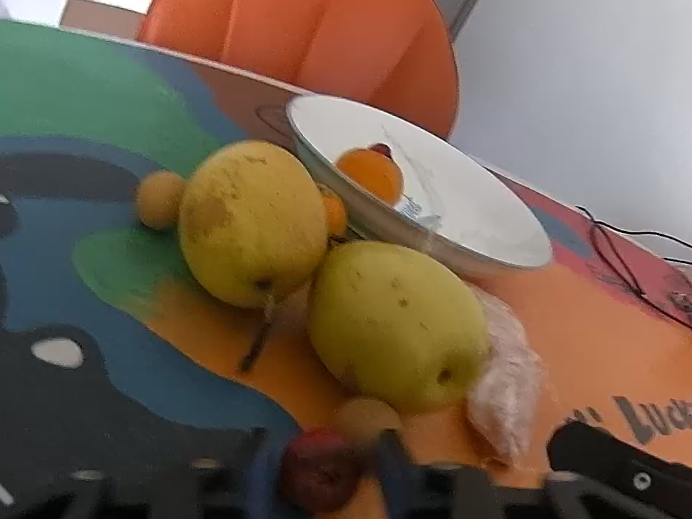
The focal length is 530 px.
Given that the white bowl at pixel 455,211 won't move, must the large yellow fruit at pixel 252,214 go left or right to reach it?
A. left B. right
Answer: B
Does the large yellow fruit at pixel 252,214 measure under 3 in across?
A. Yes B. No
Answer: A
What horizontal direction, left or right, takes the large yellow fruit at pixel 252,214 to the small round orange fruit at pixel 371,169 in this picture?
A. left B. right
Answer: B
